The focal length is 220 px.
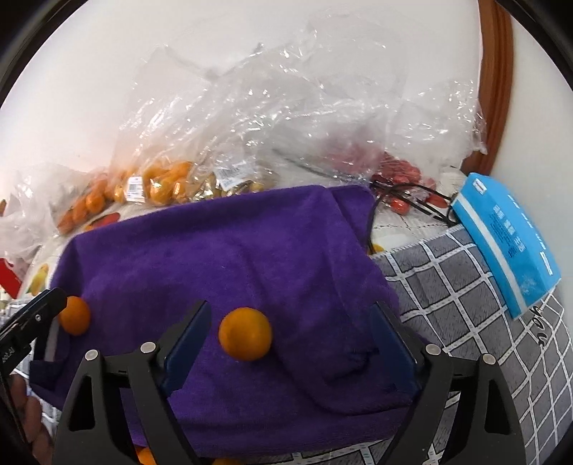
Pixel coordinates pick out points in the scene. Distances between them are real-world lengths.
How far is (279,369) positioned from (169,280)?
0.127 metres

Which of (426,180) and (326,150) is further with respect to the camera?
(426,180)

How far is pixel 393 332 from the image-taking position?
0.080 m

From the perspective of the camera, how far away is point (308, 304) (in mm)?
160

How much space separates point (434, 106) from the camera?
9.40 inches

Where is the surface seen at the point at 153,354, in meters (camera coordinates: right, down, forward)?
(-0.050, 0.040, 0.061)

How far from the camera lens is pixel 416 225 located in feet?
0.720

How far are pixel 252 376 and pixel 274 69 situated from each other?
0.887ft

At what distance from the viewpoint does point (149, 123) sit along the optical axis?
0.758ft

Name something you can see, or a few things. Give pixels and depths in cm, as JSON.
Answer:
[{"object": "smaller mandarin", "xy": [245, 333], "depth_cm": 12.1}]

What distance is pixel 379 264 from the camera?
18.8 cm

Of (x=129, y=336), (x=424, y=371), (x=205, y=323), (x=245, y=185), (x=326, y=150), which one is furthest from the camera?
(x=245, y=185)

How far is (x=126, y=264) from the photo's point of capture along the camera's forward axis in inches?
7.60

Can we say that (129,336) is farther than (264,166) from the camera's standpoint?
No

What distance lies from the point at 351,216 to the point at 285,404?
18.4 cm

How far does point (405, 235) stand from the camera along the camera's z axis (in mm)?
211

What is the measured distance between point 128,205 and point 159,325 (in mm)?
242

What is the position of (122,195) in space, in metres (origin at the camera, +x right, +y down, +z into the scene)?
(-0.270, -0.078, 0.273)
